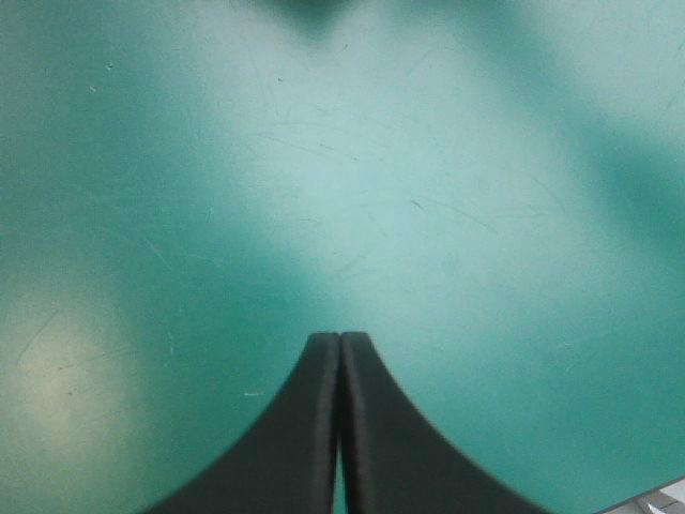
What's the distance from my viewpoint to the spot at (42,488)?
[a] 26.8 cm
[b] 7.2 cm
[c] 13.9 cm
[a]

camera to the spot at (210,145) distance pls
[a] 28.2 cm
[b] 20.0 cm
[a]

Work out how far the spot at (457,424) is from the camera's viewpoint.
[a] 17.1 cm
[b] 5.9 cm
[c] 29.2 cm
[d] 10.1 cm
[c]

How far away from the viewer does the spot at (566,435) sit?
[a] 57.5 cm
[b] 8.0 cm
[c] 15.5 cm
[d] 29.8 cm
[d]

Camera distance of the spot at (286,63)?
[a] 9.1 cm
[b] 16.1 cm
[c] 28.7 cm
[c]

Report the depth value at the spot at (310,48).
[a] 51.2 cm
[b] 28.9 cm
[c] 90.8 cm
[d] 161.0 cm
[b]

